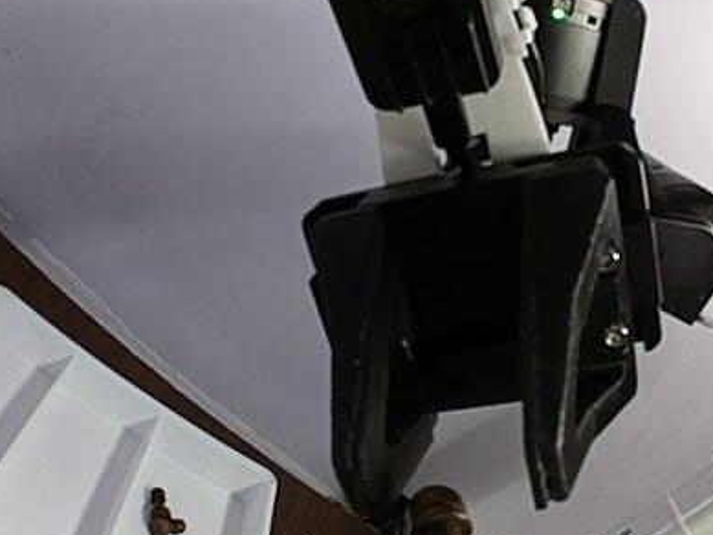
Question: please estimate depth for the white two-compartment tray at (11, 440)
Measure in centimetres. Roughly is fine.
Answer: The white two-compartment tray at (11, 440) sits about 37 cm away.

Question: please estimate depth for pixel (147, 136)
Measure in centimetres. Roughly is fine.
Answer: Pixel (147, 136) sits about 55 cm away.

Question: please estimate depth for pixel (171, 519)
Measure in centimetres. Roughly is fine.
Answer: Pixel (171, 519) sits about 41 cm away.

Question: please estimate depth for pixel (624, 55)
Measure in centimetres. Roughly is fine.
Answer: Pixel (624, 55) sits about 22 cm away.

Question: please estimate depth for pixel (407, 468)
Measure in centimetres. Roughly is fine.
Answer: Pixel (407, 468) sits about 14 cm away.

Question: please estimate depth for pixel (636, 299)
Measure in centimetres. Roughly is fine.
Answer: Pixel (636, 299) sits about 18 cm away.

